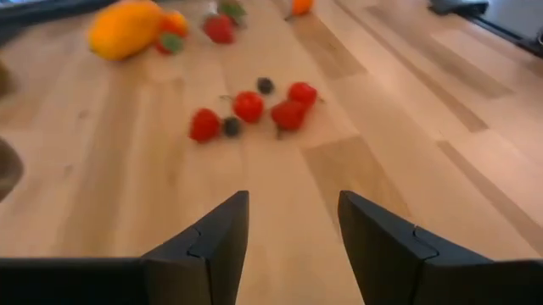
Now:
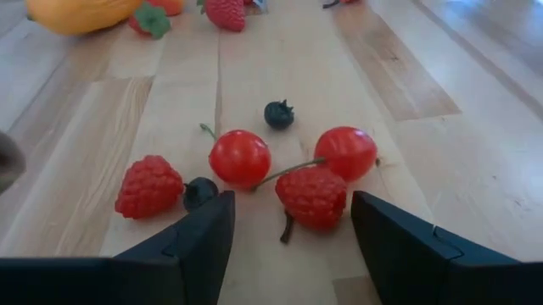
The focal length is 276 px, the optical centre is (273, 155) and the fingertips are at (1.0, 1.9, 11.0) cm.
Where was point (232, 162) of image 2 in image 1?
[245, 106]
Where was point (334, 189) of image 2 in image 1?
[297, 107]
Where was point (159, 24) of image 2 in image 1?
[176, 45]
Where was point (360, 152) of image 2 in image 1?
[308, 91]
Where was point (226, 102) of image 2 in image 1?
[231, 85]
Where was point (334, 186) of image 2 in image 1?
[297, 106]
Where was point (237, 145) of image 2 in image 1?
[247, 98]
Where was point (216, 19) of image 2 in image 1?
[214, 37]
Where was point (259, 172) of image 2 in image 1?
[259, 110]
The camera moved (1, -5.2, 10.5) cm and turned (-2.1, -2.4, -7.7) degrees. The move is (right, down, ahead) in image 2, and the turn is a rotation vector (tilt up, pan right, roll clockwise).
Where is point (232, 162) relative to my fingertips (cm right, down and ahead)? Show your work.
Match in image 1: (245, 106)
Lens distortion: small
Without the rotation = (245, 106) rotated by (2.1, 2.4, 7.7) degrees = (264, 93)
Disparity in y = 93 - 162 = -69 px
Pixels from centre = 93 - 155 = -62 px
Depth = (focal length * move down - pixels from centre * move ahead) / disparity = (276 * (-5.2) - (-62) * 10.5) / (-69) = (-1435.2 - (-651)) / (-69) = -784.2 / (-69) = 11.4 cm
Right of the camera = (x - centre x) * depth / focal length = (232 - 273) * 11.4 / 276 = -1.7 cm
Down from the camera = (y - centre y) * depth / focal length = (162 - 155) * 11.4 / 276 = 0.3 cm
Offset = (right, down, depth) - fingertips = (-1.7, 0.3, 11.4) - (1.0, 1.9, 11.0) = (-2.7, -1.6, 0.4) cm
If I closed now, would that point be between the fingertips? maybe
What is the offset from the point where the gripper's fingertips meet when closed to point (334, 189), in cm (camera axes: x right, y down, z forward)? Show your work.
Match in image 1: (297, 107)
Lens distortion: small
Without the rotation = (297, 107) rotated by (2.1, 2.4, 7.7) degrees = (316, 101)
Disparity in y = 101 - 189 = -88 px
Pixels from centre = 101 - 155 = -54 px
Depth = (focal length * move down - pixels from centre * move ahead) / disparity = (276 * (-5.2) - (-54) * 10.5) / (-88) = (-1435.2 - (-567)) / (-88) = -868.2 / (-88) = 9.9 cm
Right of the camera = (x - centre x) * depth / focal length = (334 - 273) * 9.9 / 276 = 2.2 cm
Down from the camera = (y - centre y) * depth / focal length = (189 - 155) * 9.9 / 276 = 1.2 cm
Offset = (right, down, depth) - fingertips = (2.2, 1.2, 9.9) - (1.0, 1.9, 11.0) = (1.2, -0.7, -1.1) cm
If I closed now, would that point be between the fingertips? yes
